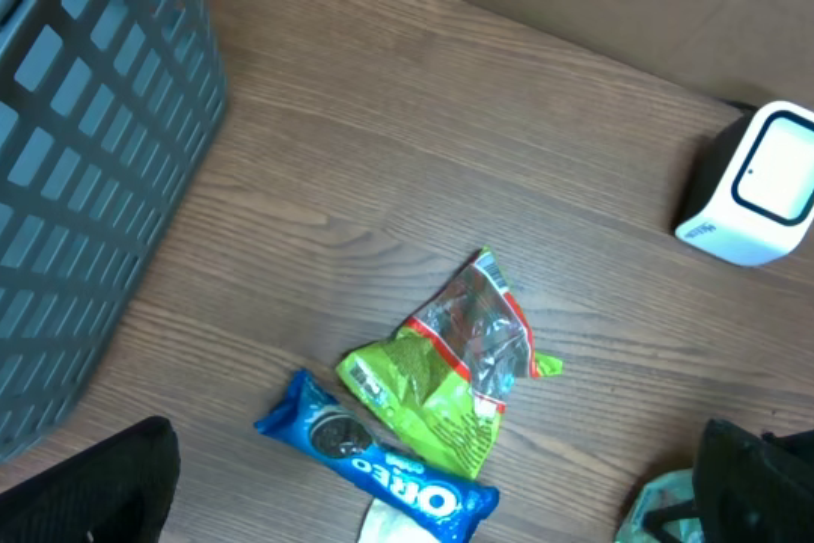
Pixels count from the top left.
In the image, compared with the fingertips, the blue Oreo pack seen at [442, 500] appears lower.
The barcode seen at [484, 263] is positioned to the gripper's right.
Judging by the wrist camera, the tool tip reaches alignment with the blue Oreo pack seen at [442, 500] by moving down.
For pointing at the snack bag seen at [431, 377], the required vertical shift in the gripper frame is down.
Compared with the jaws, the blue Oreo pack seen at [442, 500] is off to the right.
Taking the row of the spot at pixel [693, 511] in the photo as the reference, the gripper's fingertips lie above it.
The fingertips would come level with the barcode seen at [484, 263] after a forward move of 12 inches.
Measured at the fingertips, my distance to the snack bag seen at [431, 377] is 12 inches.
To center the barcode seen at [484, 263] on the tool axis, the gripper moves 2 inches right and 4 inches down.
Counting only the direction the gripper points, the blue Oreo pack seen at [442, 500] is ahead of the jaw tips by 7 inches.
